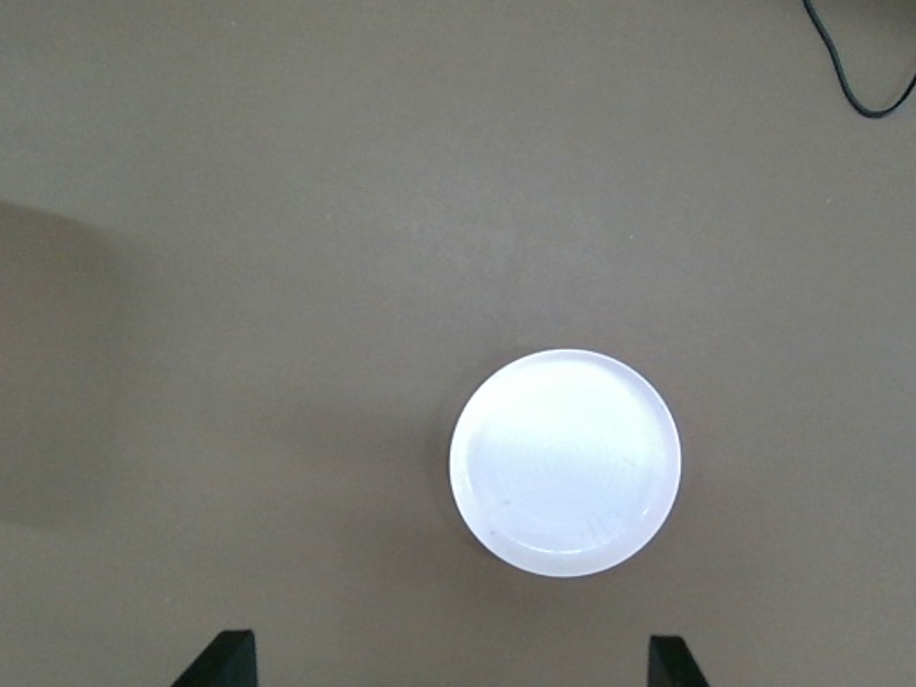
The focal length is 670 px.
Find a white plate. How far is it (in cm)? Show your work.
Position in the image: (565, 457)
Edge pixels: (451, 462), (681, 462)
Size in pixels = 681 − 451 = 230 px
Real size ≈ 18.6 cm
Distance from the camera = focal length × real size ÷ size in pixels = 670 × 18.6 ÷ 230 = 54.2 cm
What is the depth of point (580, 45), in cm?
51.9
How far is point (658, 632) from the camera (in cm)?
56.9
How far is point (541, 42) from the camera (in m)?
0.519
